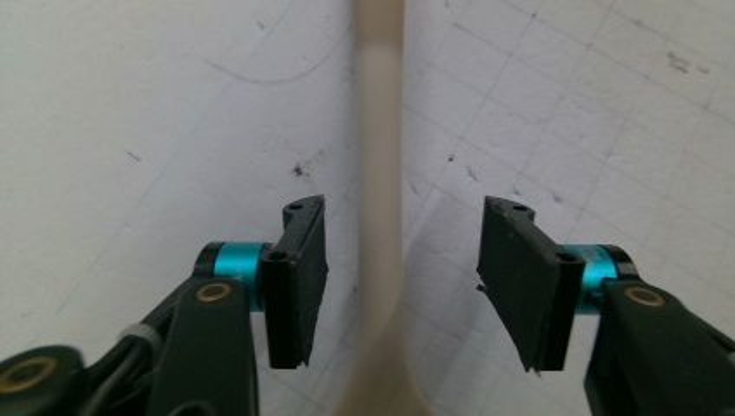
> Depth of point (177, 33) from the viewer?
5.6 in
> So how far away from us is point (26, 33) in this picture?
5.5 in
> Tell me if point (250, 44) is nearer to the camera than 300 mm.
Yes
